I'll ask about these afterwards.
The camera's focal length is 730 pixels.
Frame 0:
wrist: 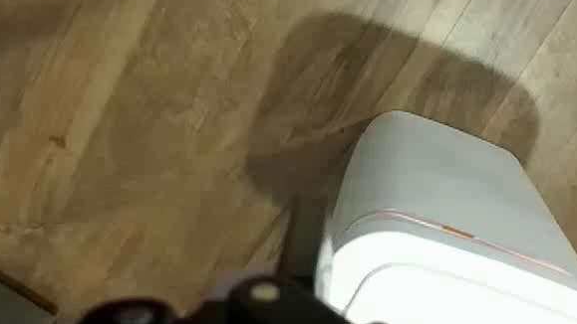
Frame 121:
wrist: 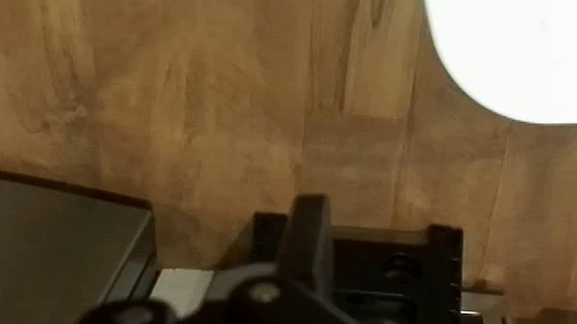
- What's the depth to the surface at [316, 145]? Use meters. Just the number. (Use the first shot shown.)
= 1.39
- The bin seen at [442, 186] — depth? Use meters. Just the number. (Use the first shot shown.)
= 1.01
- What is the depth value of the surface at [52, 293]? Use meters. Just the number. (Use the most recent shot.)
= 0.99
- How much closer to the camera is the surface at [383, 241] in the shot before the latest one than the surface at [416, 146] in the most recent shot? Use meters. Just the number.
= 0.31
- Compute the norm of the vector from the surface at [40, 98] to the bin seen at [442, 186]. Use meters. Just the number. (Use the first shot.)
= 0.81
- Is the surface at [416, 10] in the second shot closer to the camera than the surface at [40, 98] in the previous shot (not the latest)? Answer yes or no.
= Yes.
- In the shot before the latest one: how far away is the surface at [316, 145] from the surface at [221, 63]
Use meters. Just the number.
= 0.23
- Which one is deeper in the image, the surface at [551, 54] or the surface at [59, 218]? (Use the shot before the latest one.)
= surface at [59, 218]
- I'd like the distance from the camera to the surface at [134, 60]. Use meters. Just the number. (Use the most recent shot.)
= 1.09
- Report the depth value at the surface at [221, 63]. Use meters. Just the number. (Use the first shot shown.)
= 1.36
